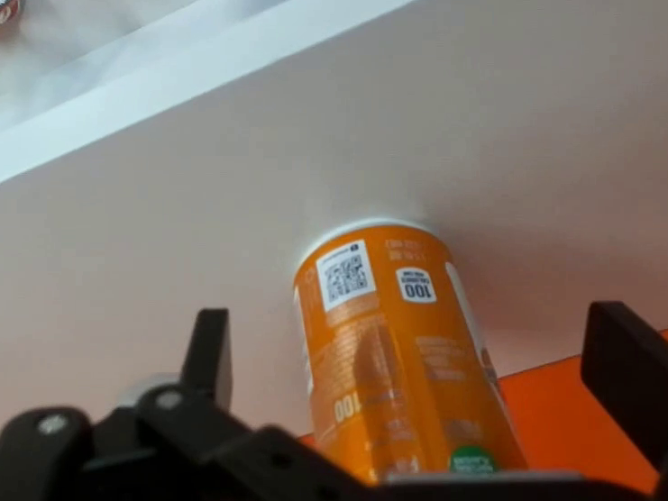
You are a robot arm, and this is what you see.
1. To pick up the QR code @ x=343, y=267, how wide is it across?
approximately 1.6 centimetres
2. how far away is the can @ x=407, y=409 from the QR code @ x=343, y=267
approximately 5.2 centimetres
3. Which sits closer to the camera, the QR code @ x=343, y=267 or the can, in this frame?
the can
